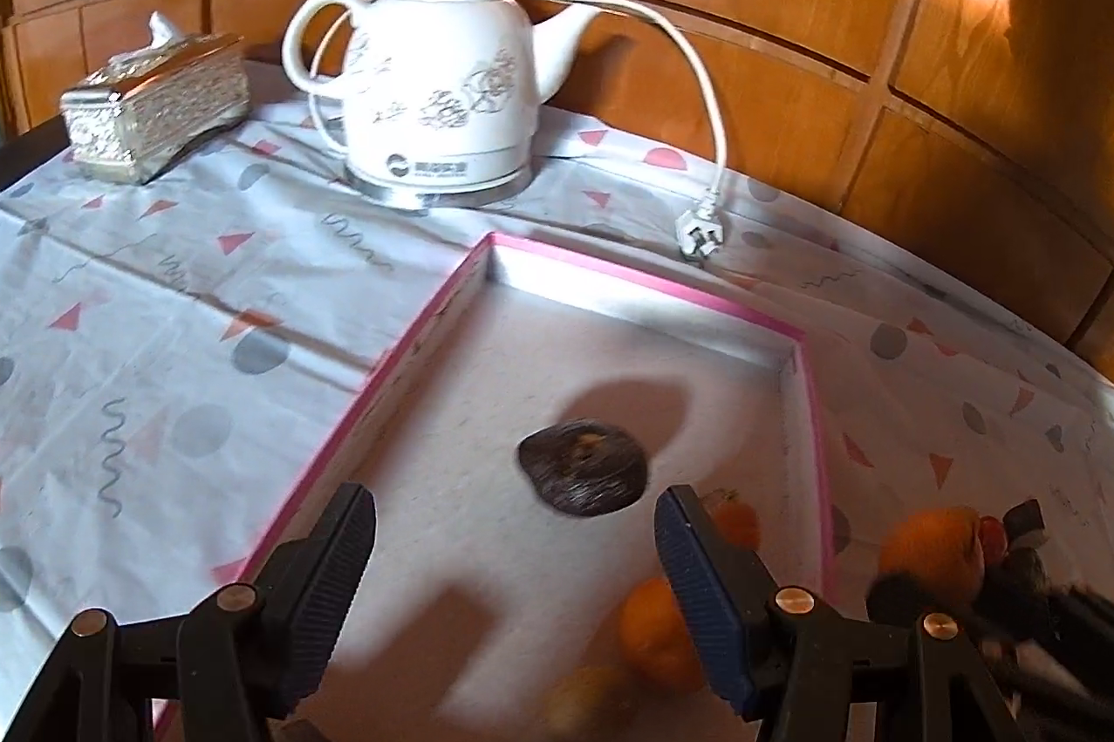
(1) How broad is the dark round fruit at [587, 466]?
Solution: 4.4 cm.
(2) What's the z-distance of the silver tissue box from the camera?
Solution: 33.4 cm.
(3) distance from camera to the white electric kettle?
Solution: 31.4 cm.
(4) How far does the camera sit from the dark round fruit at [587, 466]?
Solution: 18.7 cm.
